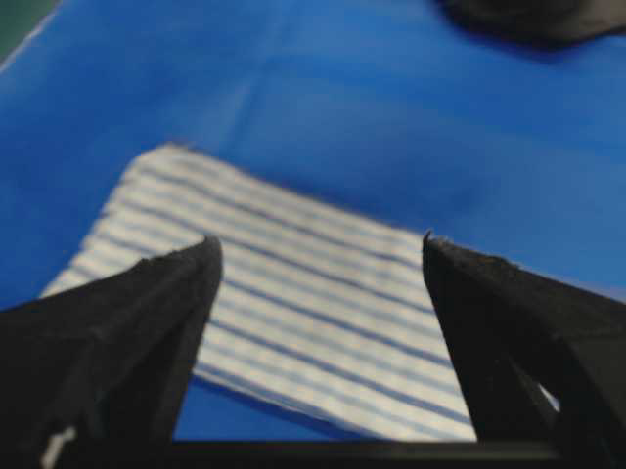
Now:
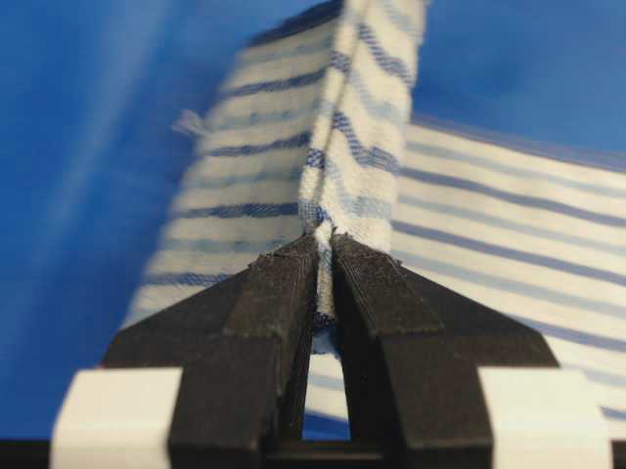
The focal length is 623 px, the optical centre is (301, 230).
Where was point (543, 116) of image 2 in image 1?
[486, 241]
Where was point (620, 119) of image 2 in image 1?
[539, 247]
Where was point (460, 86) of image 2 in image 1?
[429, 217]
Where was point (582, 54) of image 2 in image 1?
[514, 204]
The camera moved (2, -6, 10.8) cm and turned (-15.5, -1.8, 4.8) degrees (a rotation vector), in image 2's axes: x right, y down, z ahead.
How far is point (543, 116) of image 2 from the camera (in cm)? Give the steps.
In image 1: (486, 241)
Lens distortion: small
Without the rotation = (486, 241) rotated by (15.5, 1.8, -4.8) degrees = (508, 51)
Parallax in y = 51 - 116 = -65 px
Pixels from centre = 51 - 230 = -179 px
Depth = (focal length × move down - pixels from centre × move ahead) / parallax = (623 × (-6) - (-179) × 10.8) / (-65) = (-3738 - (-1933.2)) / (-65) = -1804.8 / (-65) = 27.8 cm
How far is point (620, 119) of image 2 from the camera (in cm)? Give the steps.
In image 1: (539, 247)
Lens distortion: small
Without the rotation = (539, 247) rotated by (15.5, 1.8, -4.8) degrees = (564, 52)
Parallax in y = 52 - 119 = -67 px
Pixels from centre = 52 - 230 = -178 px
Depth = (focal length × move down - pixels from centre × move ahead) / parallax = (623 × (-6) - (-178) × 10.8) / (-67) = (-3738 - (-1922.4)) / (-67) = -1815.6 / (-67) = 27.1 cm
